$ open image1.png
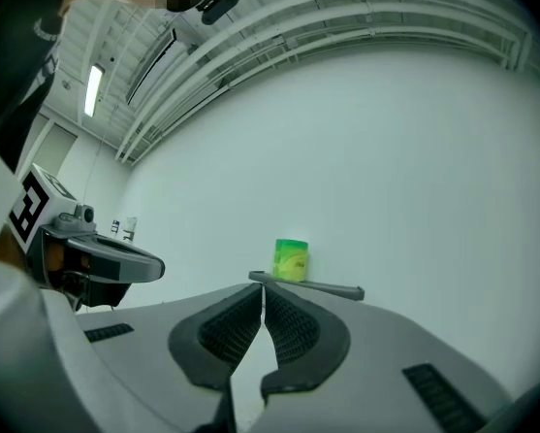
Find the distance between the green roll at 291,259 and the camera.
365 mm.
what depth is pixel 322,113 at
580 mm.
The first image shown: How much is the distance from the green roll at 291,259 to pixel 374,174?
380 mm.
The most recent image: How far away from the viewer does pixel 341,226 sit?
415 mm.
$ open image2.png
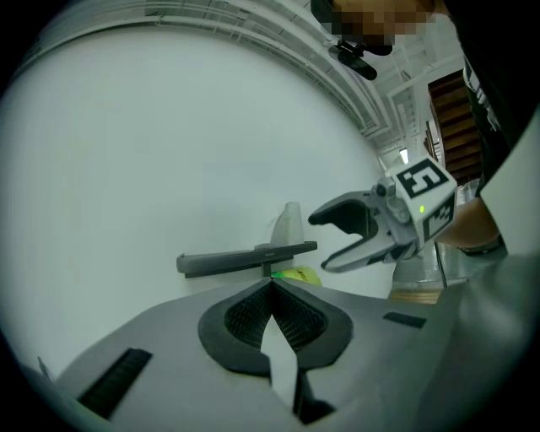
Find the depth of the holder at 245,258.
187 mm.
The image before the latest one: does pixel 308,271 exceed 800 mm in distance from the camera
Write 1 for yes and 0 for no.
0
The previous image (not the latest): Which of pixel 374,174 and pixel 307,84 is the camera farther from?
Pixel 307,84.
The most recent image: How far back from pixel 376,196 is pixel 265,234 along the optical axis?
178 mm.
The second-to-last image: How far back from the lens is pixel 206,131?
1057 mm.
